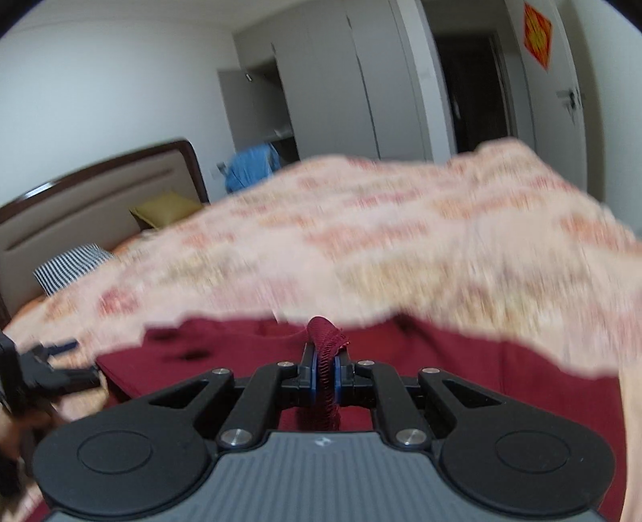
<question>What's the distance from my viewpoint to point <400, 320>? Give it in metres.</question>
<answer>0.29</answer>
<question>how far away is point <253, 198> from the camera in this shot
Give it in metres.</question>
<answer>1.31</answer>
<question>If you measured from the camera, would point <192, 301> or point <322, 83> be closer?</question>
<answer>point <192, 301></answer>
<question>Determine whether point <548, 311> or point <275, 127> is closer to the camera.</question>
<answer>point <548, 311></answer>
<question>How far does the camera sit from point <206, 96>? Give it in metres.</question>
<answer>2.22</answer>
